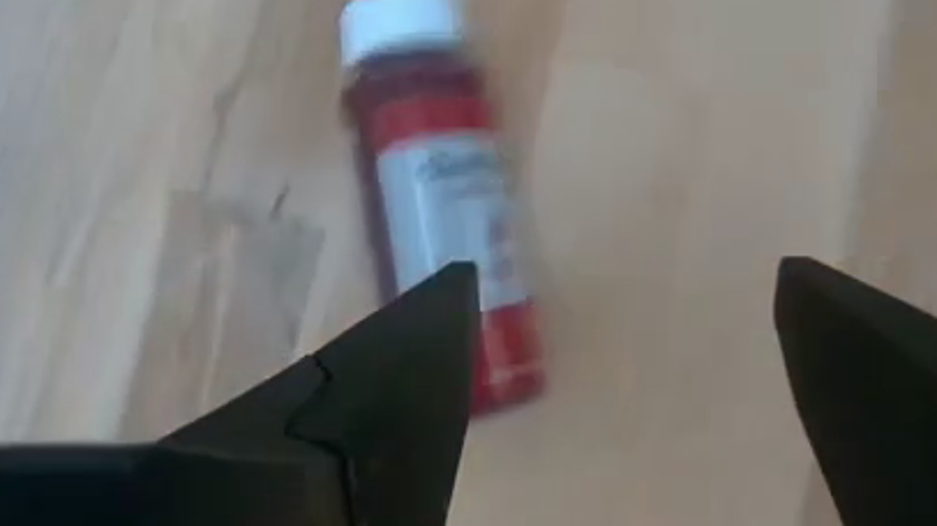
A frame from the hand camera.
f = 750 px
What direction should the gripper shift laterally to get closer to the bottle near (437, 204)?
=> left
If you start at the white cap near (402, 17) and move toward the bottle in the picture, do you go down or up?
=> down
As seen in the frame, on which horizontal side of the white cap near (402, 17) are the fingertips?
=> right
